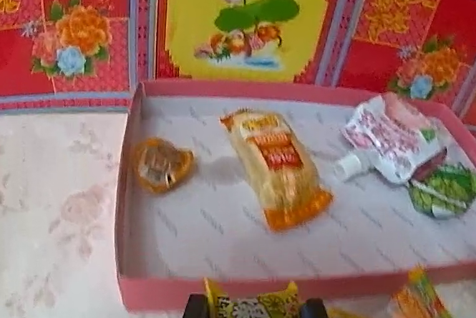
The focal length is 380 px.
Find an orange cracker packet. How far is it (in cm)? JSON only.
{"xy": [277, 169], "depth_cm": 23.3}
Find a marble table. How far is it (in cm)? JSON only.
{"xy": [19, 283], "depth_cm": 17.5}
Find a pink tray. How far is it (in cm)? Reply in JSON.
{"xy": [318, 286], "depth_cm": 18.0}
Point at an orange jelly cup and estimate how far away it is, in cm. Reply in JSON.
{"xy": [162, 166], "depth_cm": 22.5}
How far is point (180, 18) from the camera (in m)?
0.24
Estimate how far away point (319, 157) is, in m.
0.28
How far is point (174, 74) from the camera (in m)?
0.28
